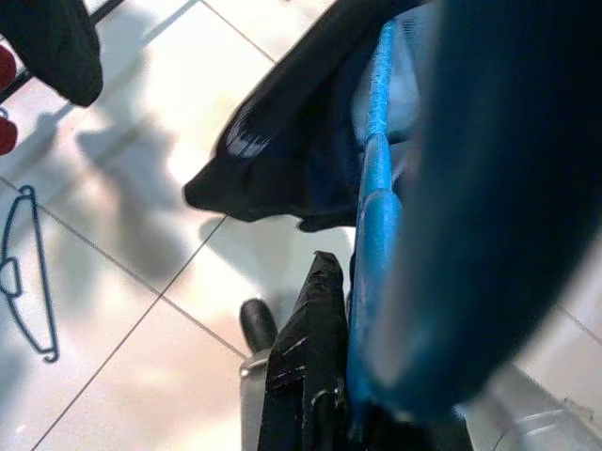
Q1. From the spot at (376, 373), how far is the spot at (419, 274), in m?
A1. 0.019

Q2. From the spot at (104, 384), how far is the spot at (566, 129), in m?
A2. 0.765

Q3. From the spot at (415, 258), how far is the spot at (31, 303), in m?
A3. 0.764

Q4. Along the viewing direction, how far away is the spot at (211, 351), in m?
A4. 0.694

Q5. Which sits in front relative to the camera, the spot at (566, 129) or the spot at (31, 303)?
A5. spot at (566, 129)

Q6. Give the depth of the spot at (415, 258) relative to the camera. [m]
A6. 0.069

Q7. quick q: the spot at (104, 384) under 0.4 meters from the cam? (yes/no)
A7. No

